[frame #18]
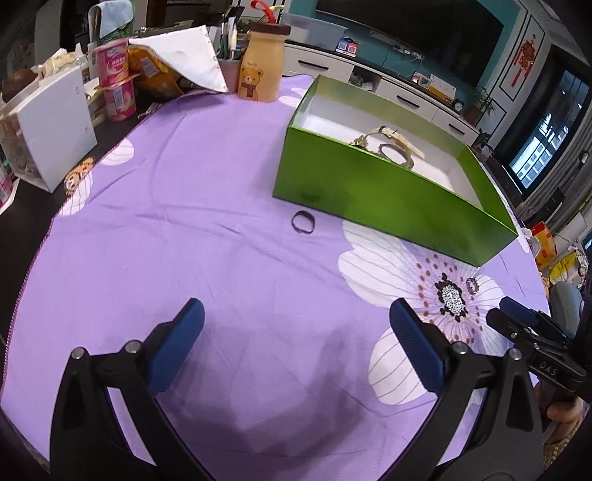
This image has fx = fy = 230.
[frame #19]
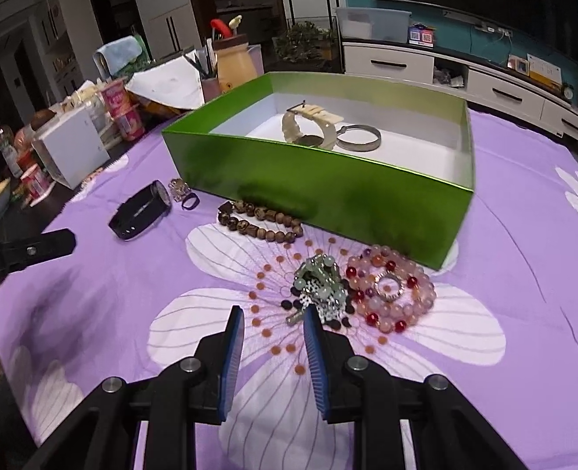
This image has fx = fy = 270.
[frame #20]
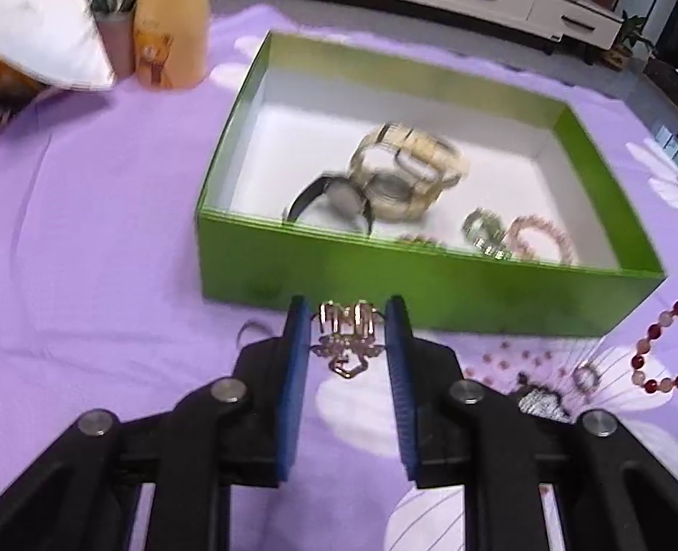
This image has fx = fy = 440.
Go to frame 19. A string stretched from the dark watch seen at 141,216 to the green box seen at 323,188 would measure 18 centimetres.
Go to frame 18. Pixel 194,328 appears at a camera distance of 10 centimetres.
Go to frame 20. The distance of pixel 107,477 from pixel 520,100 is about 39 centimetres.
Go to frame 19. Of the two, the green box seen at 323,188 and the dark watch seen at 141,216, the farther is the dark watch.
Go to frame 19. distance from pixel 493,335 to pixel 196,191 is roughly 31 centimetres
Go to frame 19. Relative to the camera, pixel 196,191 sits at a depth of 28 centimetres.
